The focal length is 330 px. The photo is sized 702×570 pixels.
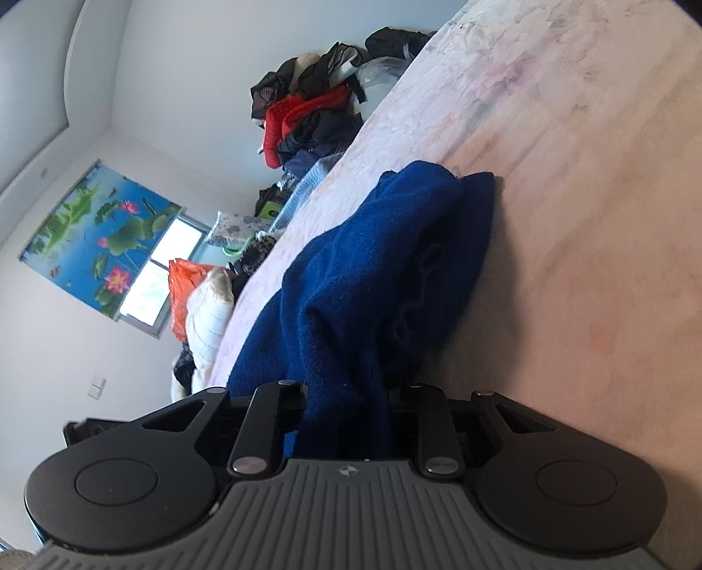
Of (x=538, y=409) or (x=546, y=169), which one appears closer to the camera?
(x=538, y=409)

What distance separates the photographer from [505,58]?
20.5 centimetres

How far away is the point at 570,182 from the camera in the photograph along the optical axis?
0.113 m

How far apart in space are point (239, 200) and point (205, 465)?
10.925 ft

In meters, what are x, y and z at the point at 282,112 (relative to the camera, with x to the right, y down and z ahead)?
(-0.364, -1.016, 1.629)

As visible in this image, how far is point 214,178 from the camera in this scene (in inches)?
115.79

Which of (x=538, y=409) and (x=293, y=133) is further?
(x=293, y=133)

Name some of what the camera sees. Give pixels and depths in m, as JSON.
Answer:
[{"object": "garment", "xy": [386, 272], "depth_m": 0.114}]

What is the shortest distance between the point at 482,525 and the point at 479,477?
1.3 centimetres

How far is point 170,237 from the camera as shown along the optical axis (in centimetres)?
257.2

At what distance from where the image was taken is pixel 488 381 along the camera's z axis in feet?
0.383

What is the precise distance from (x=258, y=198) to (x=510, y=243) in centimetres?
309.7

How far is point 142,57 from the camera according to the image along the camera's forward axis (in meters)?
1.867

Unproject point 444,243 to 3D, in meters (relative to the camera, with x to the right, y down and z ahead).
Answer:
(0.045, -0.022, 0.144)

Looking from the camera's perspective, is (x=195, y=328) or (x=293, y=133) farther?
(x=293, y=133)

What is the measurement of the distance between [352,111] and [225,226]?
4.583 ft

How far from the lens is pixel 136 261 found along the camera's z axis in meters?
2.306

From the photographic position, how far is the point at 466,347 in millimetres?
136
